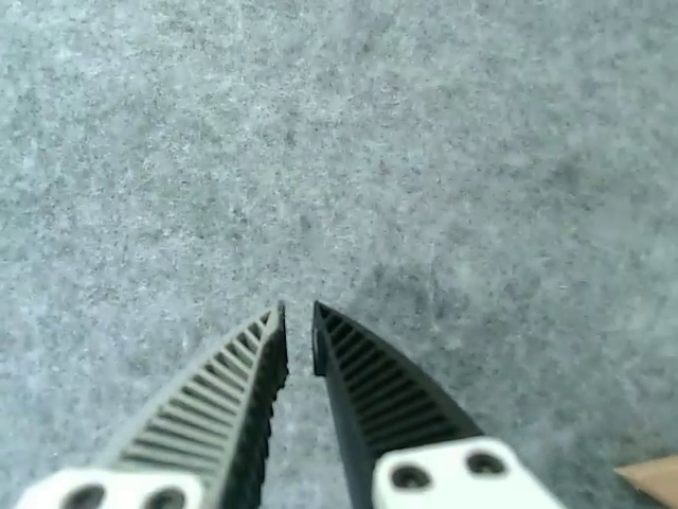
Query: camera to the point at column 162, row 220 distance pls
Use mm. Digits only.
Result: 165
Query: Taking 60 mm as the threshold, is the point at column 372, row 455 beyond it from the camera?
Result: Yes
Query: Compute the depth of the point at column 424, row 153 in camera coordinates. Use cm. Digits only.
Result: 16.5
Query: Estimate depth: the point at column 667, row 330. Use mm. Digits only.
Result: 150
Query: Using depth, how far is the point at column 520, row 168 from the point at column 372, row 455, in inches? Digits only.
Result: 4.7
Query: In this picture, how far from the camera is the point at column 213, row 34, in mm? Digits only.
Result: 178
